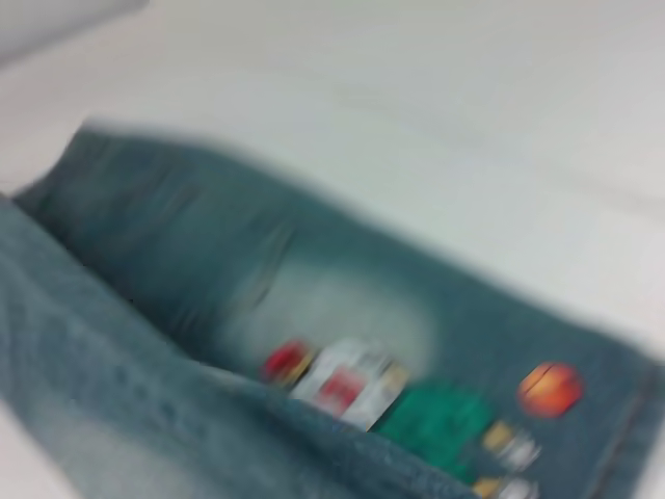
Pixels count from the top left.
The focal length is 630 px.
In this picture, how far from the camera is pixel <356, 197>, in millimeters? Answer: 469 mm
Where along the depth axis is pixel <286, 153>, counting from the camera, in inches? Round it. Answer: 21 in
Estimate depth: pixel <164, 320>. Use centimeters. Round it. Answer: 40 cm
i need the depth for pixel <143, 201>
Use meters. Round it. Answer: 0.50 m
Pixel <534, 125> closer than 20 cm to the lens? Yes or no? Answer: no
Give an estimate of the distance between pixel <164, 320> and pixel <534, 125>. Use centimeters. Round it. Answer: 32 cm
